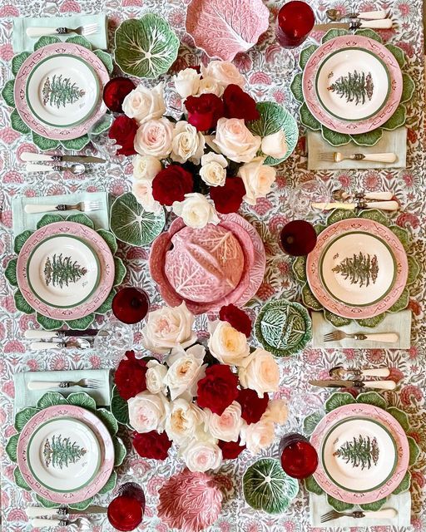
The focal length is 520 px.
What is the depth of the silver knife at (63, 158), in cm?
151.7
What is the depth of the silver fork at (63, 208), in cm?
151.3
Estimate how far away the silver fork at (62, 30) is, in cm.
151.8
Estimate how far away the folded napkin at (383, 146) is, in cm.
149.3
